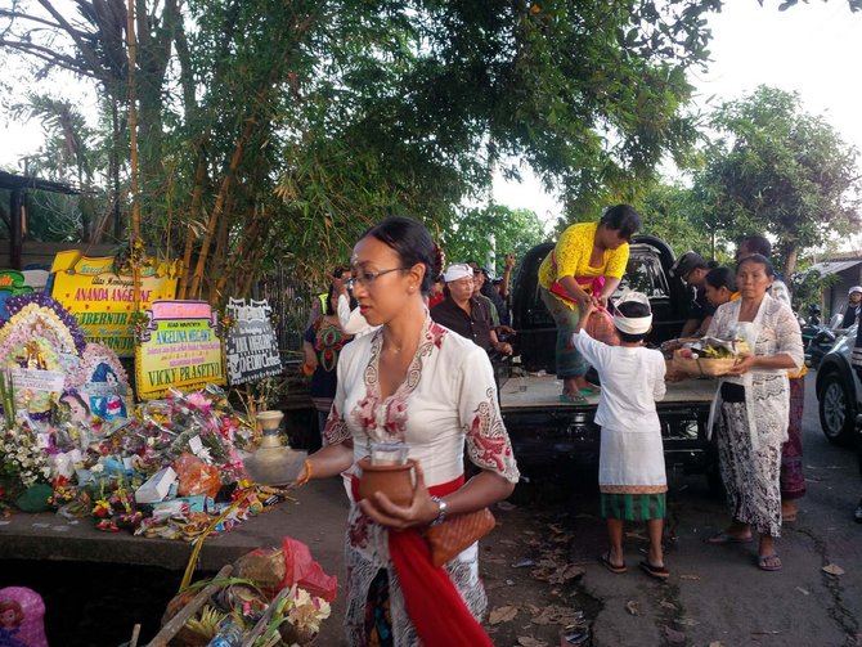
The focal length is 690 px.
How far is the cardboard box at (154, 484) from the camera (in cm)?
435.2
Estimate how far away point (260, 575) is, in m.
3.117
